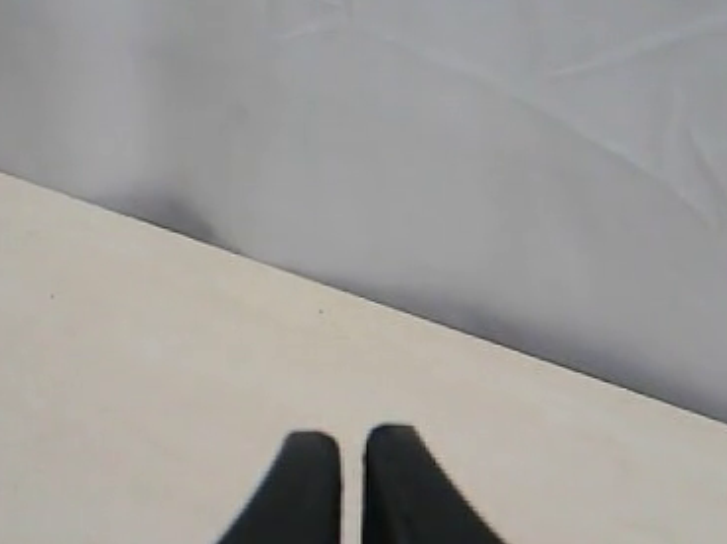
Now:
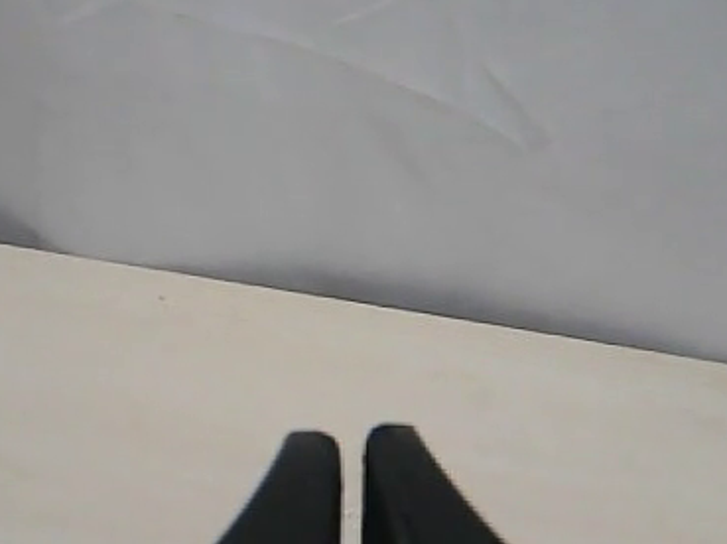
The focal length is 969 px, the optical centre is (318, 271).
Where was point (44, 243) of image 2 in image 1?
[215, 238]
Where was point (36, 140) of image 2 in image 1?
[230, 142]
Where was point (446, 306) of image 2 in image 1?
[597, 367]
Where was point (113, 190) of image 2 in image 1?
[292, 199]
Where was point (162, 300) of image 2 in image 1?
[320, 313]
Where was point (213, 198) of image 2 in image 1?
[387, 223]
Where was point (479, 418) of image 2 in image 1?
[622, 489]
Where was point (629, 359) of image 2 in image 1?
out of view
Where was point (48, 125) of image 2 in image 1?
[244, 129]
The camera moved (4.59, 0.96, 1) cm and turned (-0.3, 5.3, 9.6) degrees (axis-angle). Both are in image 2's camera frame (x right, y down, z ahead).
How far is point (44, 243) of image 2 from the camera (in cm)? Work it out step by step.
Match in image 1: (215, 238)
Lens distortion: small
With the camera's turn undone = (215, 238) rotated by (0.3, -5.3, -9.6) degrees = (119, 258)
Parallax in x = 119 − 44 = 75 px
Pixels from centre = 119 − 318 = -199 px
Depth = (focal length × move right − pixels from centre × move ahead) / parallax = (969 × 4.59 − (-199) × 1) / 75 = (4447.71 − (-199)) / 75 = 4646.71 / 75 = 62.0 cm
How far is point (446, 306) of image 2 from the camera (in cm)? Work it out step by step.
Match in image 1: (597, 367)
Lens distortion: small
With the camera's turn undone = (597, 367) rotated by (0.3, -5.3, -9.6) degrees = (514, 320)
Parallax in x = 514 − 446 = 68 px
Pixels from centre = 514 − 318 = 196 px
Depth = (focal length × move right − pixels from centre × move ahead) / parallax = (969 × 4.59 − 196 × 1) / 68 = (4447.71 − 196) / 68 = 4251.71 / 68 = 62.5 cm
